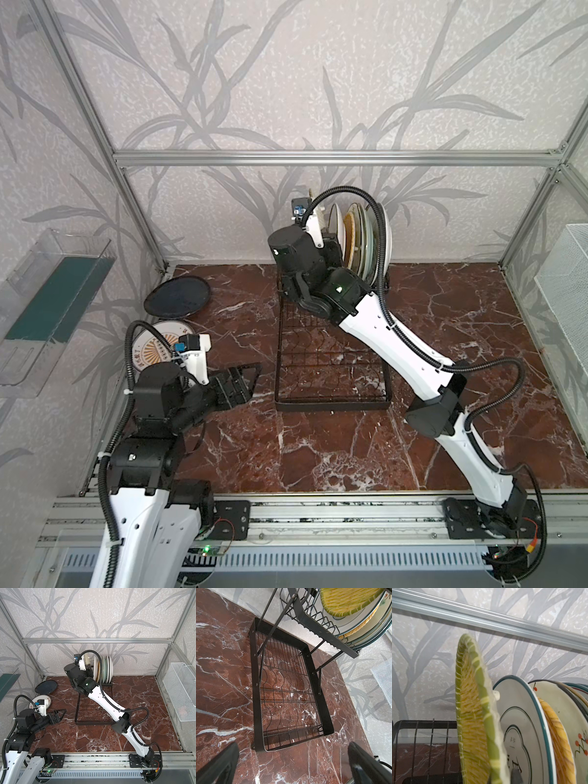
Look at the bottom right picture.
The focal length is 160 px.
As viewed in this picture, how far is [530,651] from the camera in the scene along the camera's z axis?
425 mm

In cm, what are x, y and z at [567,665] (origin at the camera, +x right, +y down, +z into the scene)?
(24.0, -5.9, 46.7)

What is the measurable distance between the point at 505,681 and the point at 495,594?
0.222 metres

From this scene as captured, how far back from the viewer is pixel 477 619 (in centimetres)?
33.0

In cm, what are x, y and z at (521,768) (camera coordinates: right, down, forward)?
(3.4, 8.2, 16.6)

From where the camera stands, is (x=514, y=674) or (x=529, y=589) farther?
(x=514, y=674)

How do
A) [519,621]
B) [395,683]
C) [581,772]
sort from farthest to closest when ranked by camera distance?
[395,683] → [519,621] → [581,772]

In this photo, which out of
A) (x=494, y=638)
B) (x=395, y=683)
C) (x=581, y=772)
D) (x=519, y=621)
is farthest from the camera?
(x=395, y=683)

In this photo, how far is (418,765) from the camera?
461 millimetres

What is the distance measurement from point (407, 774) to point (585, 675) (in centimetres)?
59.3

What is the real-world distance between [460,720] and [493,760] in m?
0.157

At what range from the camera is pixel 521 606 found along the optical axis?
0.355 metres

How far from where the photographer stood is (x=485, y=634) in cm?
38.4

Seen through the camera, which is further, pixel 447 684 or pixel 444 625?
pixel 447 684

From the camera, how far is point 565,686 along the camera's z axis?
6.76 inches

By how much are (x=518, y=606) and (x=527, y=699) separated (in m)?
0.277

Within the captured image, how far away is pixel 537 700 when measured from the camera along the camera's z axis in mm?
130

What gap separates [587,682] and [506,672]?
296 mm

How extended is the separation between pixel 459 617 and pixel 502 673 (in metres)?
0.192

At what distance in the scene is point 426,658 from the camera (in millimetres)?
403

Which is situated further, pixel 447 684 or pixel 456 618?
pixel 447 684

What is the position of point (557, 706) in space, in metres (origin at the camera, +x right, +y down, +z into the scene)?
(0.078, 0.022, 0.174)

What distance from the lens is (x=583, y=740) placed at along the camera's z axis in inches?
5.62
